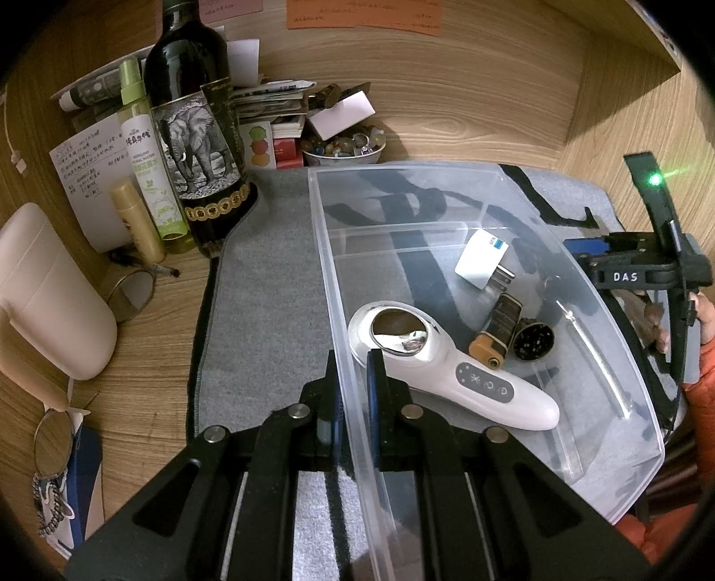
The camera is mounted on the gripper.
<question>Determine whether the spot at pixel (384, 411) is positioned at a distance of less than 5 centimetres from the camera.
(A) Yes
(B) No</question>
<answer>(B) No</answer>
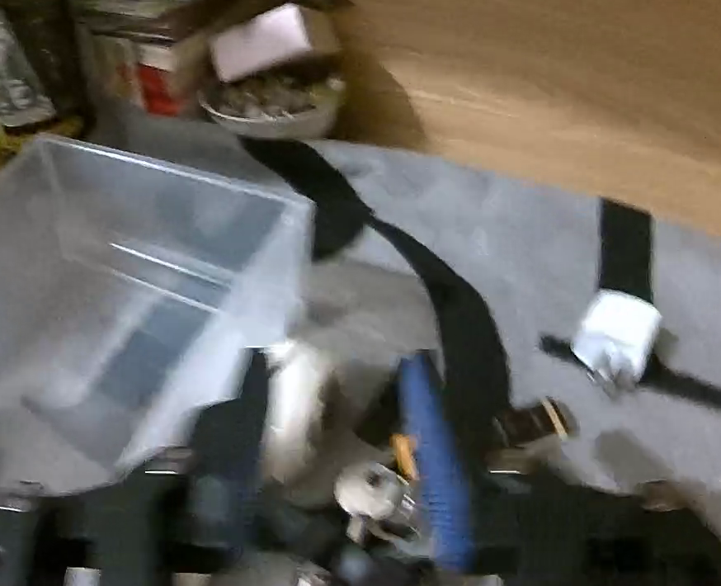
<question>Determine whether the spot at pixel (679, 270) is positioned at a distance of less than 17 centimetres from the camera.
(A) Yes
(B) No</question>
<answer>(B) No</answer>
